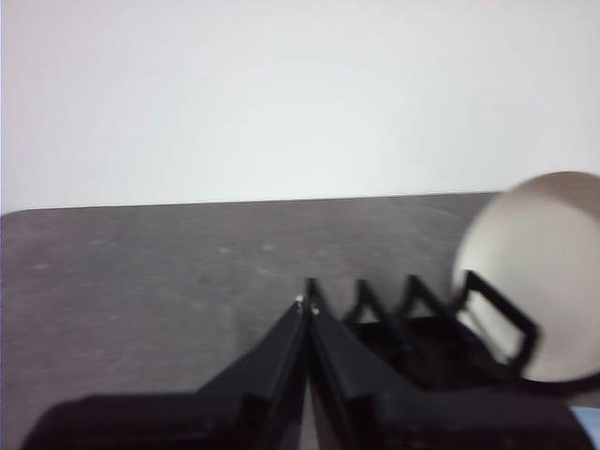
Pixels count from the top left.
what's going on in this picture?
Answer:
a gripper is over a dark grey surface, near a black rack with a round off-white plate at the right, with a plain white area behind.
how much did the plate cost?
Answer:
can't tell from the photo
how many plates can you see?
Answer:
there's just one plate.
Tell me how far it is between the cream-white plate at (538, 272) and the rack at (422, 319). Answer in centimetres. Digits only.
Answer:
12.2
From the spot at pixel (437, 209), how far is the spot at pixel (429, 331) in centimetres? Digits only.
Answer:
39.9
